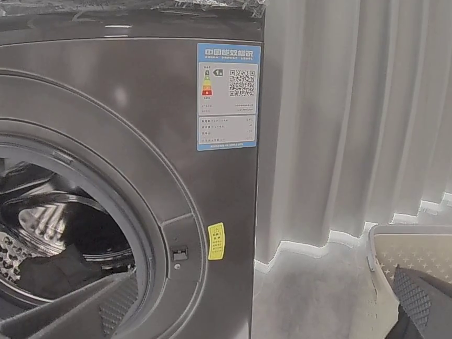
**Question:** Which way should a virtual pan shift the view, right or left, so that the washing machine @ (48, 88) drifts toward the centre?
**Answer:** left

**Question:** If the camera had to face away from the washing machine @ (48, 88), which way would it rotate, left or right?
**Answer:** right

